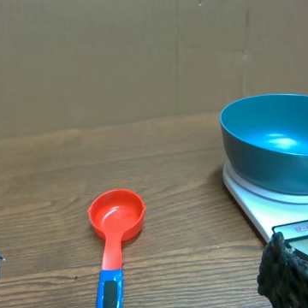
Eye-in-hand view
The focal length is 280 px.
[request] What distance along the pointing axis separates the jaws from the blue bowl at [303, 141], in meters? Just the number.
[reply] 0.282
[request] left or right for the blue handle at [109, 289]
[reply] left
[request] What's the along-axis gap between the gripper tips and the blue handle at [109, 289], in meters? Just the number.
[reply] 0.102
[request] Where does the blue bowl at [303, 141] sit laterally compared with the fingertips, in meters?
[reply] right by 0.235
